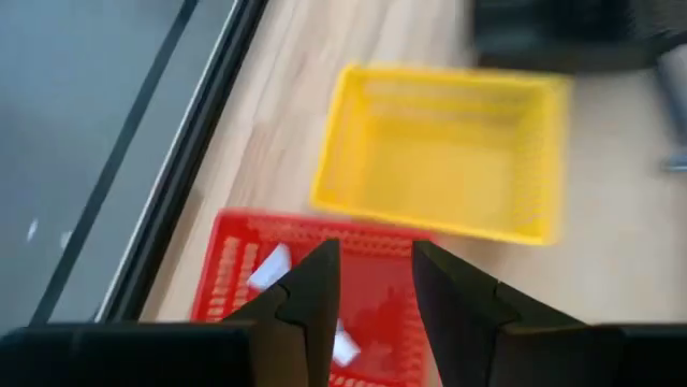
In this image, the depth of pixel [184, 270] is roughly 0.299 m.
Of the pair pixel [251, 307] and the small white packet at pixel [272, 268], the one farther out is the small white packet at pixel [272, 268].
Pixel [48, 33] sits 1.459 m from the camera.
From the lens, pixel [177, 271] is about 0.299 m away.
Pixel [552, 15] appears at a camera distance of 0.295 m.
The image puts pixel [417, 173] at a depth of 0.284 m.
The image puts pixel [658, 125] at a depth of 0.264 m.
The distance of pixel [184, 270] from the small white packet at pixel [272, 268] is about 0.090 m.
